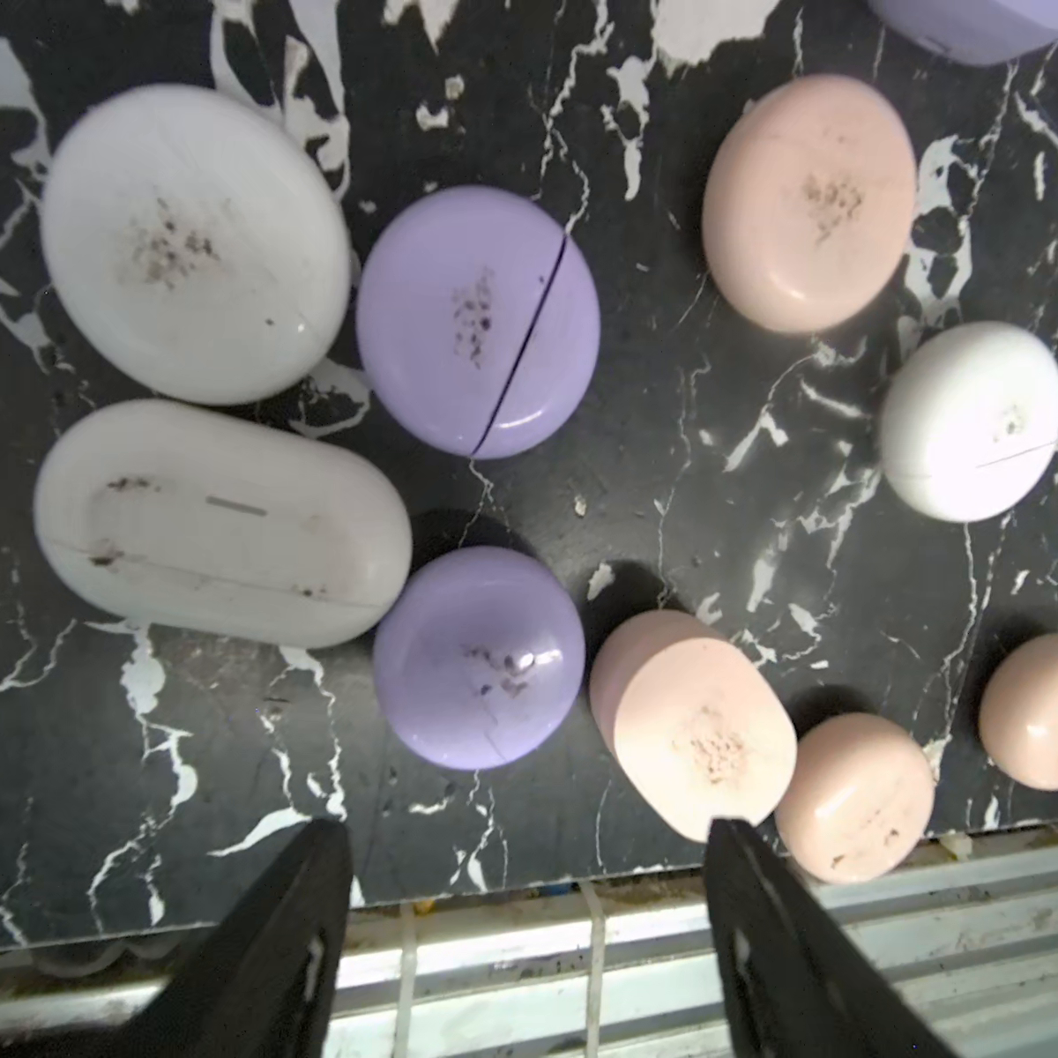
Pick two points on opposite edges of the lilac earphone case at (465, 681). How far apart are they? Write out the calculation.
Physical size ≈ 4.9 cm
Edges: (417, 755), (542, 565)
Size in pixels = √((542 - 417)² + (755 - 565)²) = 227 px
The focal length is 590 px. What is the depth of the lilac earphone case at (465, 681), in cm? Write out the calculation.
Distance = focal length · physical size / size in pixels = 590 · 4.9 / 227 = 12.7 cm
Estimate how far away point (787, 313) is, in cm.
13.4
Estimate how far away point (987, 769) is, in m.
0.21
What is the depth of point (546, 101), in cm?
12.8
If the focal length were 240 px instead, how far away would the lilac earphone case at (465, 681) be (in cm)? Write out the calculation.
Distance = focal length · physical size / size in pixels = 240 · 4.9 / 227 = 5.2 cm
